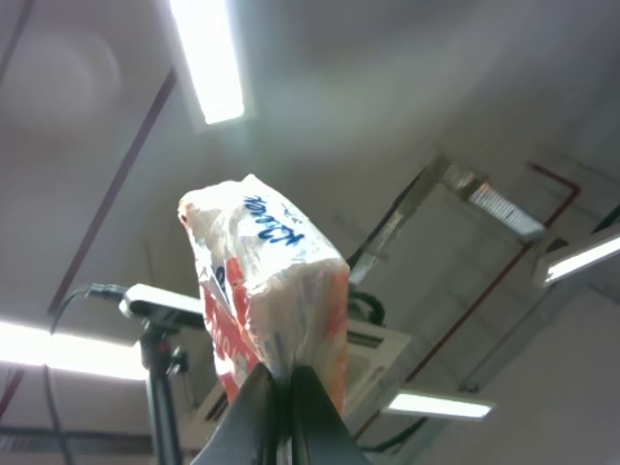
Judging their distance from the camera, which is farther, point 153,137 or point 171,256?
point 171,256

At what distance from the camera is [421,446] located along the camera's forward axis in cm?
434.9

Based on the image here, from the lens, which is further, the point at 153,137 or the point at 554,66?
the point at 554,66

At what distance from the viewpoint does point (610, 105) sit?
3.050 meters

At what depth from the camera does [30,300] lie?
72.68 inches

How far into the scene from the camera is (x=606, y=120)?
310.8 cm

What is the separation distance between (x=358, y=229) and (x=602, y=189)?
212.6 centimetres

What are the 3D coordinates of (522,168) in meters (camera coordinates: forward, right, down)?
(3.072, 1.524, -0.460)

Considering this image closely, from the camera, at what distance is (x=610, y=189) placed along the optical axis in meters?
3.412

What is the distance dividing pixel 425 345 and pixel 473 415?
0.903m

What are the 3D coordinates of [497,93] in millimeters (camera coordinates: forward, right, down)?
(2638, 1162, -862)

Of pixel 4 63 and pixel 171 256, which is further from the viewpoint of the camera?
pixel 171 256

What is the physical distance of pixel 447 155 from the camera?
273.2cm

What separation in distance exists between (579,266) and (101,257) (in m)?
3.433

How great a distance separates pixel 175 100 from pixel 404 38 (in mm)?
1220

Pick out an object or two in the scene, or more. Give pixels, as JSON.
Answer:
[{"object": "orange-and-white crinkly plastic snack packet", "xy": [256, 279]}]

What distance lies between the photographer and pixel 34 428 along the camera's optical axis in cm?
228.1

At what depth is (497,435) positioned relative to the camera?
12.542 ft
